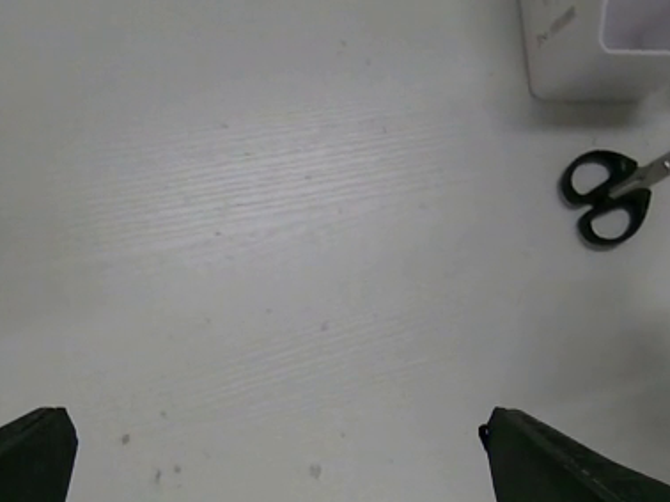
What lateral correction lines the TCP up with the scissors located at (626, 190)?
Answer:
0.224 m to the right
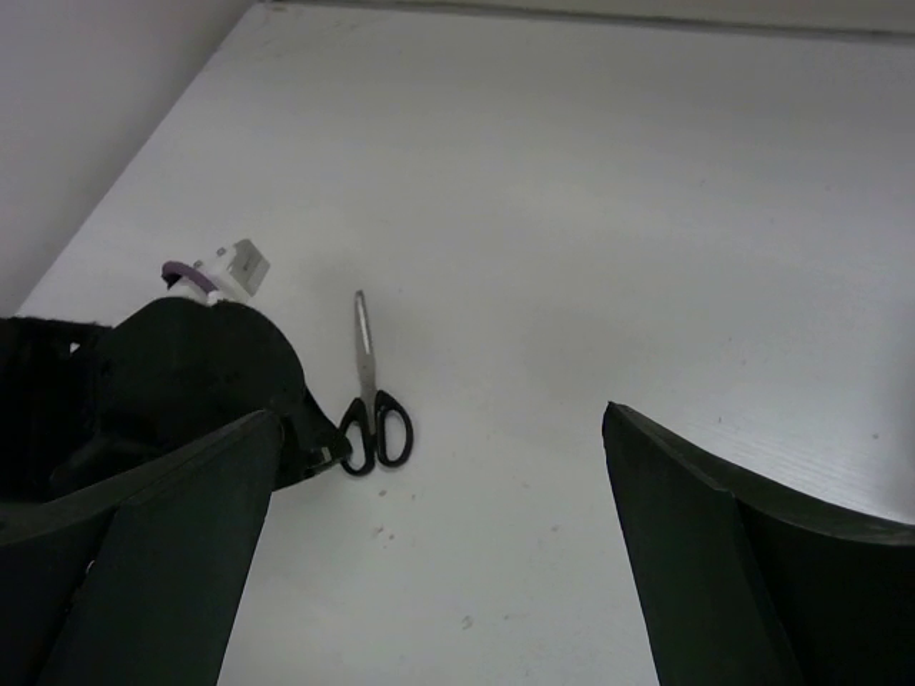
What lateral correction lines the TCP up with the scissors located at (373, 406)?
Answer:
0.063 m to the left
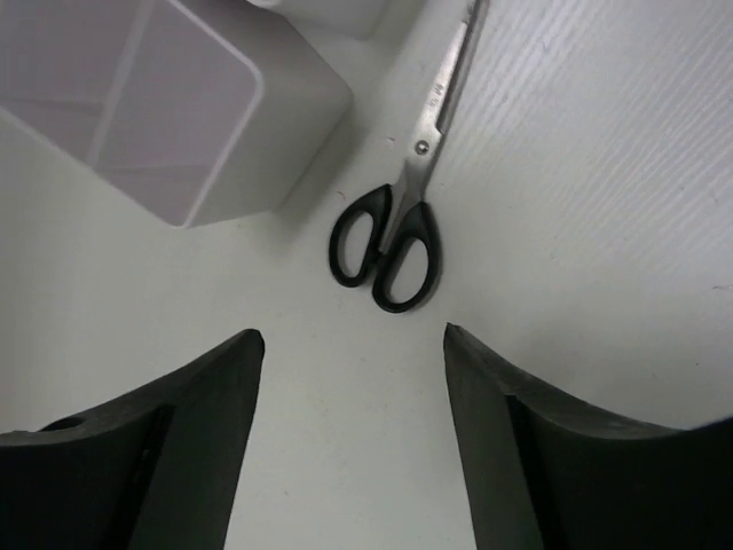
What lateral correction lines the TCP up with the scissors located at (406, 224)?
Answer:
0.025 m to the right
